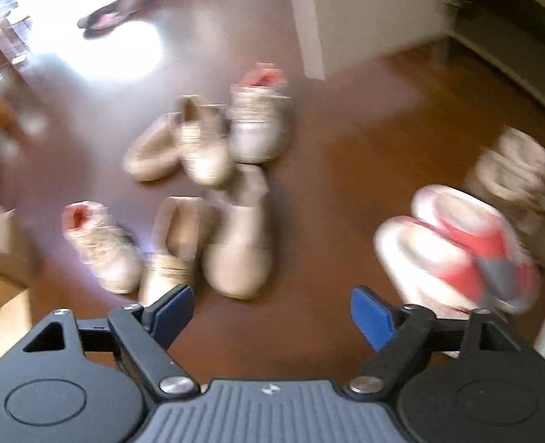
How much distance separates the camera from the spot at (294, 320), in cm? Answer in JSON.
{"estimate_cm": 51.3}
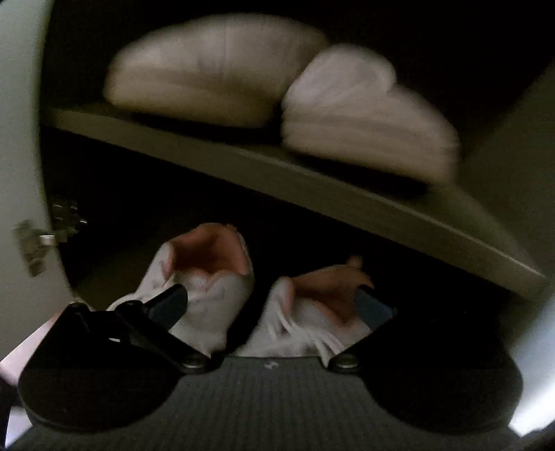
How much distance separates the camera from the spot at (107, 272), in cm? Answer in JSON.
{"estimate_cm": 24.5}
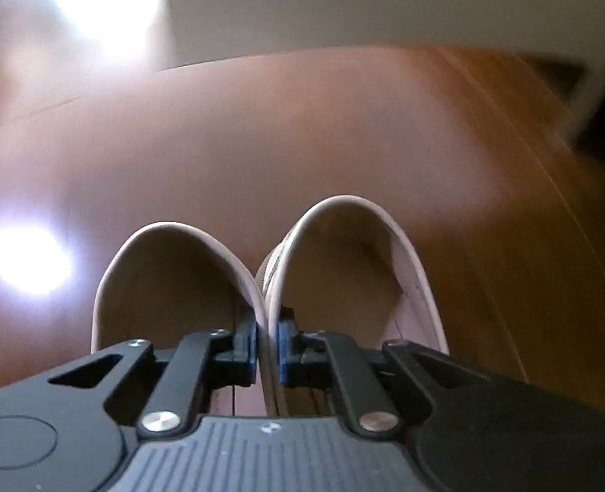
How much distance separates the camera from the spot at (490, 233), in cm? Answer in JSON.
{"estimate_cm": 24.3}
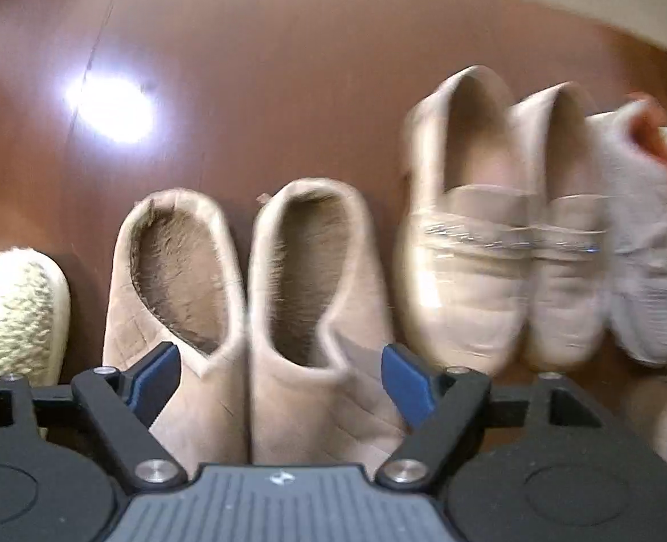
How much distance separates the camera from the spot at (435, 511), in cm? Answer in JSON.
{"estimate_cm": 5.2}
